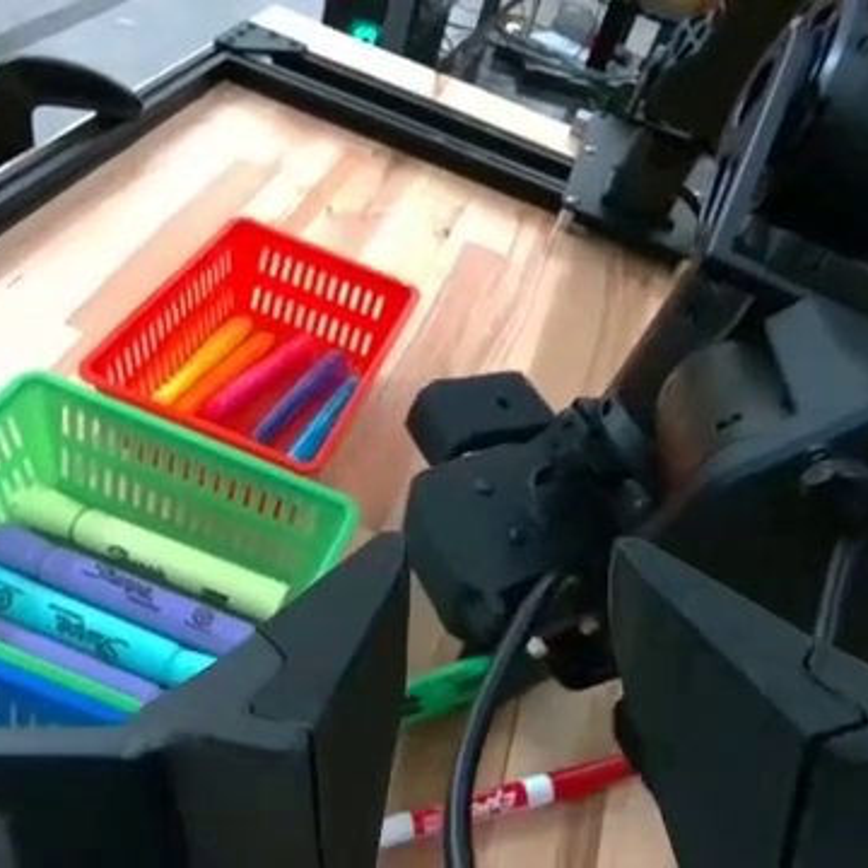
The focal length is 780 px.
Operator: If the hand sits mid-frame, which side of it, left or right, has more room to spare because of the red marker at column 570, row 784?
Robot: left
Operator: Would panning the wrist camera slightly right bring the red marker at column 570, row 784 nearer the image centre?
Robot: yes
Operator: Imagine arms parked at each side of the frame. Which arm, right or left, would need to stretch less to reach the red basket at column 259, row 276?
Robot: left
